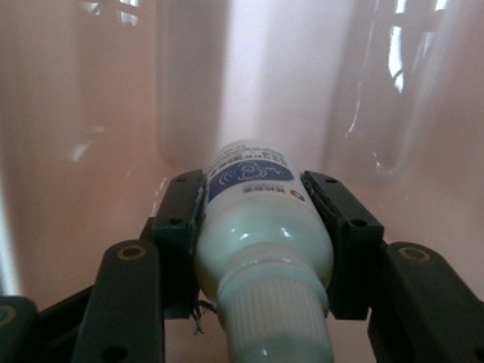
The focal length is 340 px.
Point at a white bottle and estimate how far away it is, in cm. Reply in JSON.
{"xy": [263, 257], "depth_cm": 6.6}
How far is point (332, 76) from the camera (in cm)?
16.9
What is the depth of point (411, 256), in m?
0.072
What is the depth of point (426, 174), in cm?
18.5
